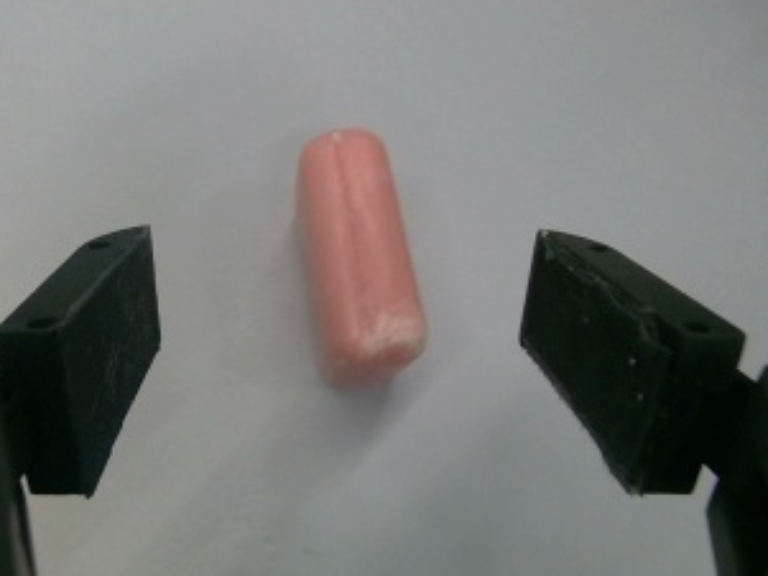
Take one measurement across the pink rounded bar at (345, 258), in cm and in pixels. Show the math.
Real size ≈ 3.1 cm
Edges: (308, 264), (406, 249)
Size in the image = √((406 − 308)² + (264 − 249)²) = 99 px
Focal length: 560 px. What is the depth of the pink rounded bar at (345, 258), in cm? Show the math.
Depth = focal length × real size ÷ size in the image = 560 × 3.1 ÷ 99 = 17.5 cm
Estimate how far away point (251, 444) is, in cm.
19.6
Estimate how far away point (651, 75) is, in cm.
25.3
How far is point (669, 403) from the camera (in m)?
0.073
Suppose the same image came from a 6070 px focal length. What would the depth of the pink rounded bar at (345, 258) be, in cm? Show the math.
Depth = focal length × real size ÷ size in the image = 6070 × 3.1 ÷ 99 = 190.1 cm
